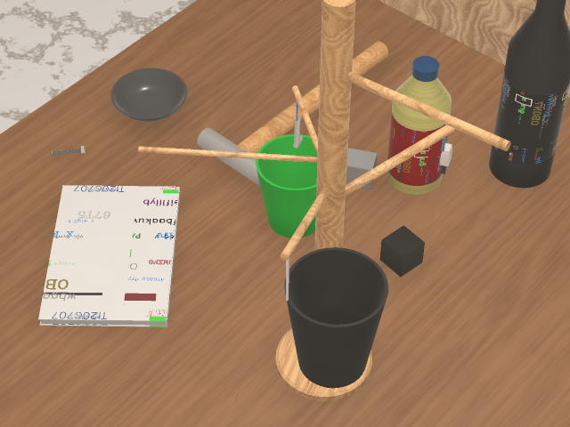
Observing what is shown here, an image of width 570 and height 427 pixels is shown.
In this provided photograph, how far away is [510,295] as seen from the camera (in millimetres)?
1456

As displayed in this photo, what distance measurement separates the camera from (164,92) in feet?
5.513

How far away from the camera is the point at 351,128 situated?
164.2 centimetres

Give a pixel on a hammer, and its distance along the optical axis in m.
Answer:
(280, 120), 1.615 m

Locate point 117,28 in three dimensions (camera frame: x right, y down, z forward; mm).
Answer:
(-424, -467, 3275)

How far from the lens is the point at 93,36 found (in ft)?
10.673

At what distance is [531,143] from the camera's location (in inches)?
59.72

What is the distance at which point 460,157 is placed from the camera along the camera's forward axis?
1.608 m

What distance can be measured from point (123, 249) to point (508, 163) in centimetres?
46.9

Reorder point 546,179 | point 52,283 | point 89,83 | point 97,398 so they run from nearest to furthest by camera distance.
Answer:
point 97,398 → point 52,283 → point 546,179 → point 89,83

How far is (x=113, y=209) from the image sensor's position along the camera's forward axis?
5.018 feet

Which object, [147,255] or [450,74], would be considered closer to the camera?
[147,255]

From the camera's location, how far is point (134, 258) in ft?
4.846

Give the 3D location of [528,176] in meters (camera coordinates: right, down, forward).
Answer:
(0.293, -0.044, 1.557)

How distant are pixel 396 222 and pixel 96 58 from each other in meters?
1.812

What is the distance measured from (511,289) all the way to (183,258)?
376 mm

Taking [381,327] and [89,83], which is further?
[89,83]

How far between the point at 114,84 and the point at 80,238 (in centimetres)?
25.4
